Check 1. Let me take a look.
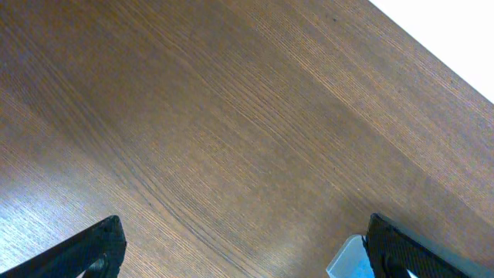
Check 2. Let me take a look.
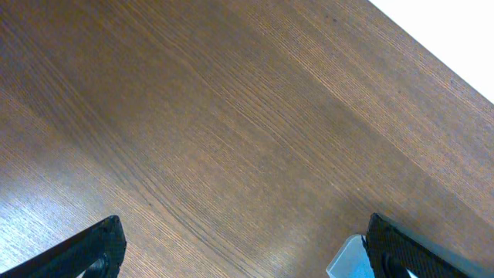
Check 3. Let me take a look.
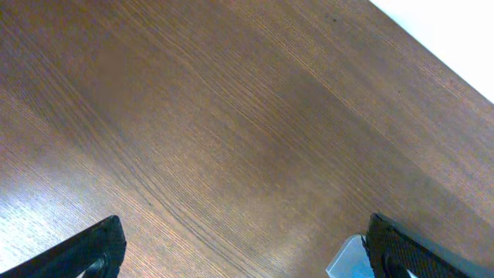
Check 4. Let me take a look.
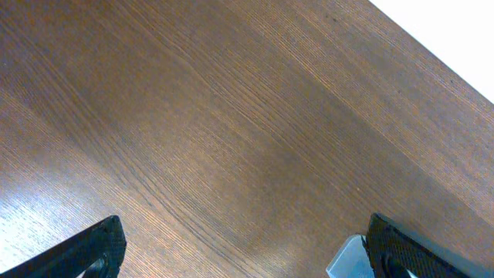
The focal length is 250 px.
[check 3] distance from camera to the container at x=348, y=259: 13.1 in.
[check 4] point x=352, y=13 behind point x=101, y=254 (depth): 11.1 in.
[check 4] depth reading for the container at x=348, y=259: 13.1 in.
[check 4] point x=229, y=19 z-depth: 13.8 in.
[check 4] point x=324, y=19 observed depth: 14.1 in.
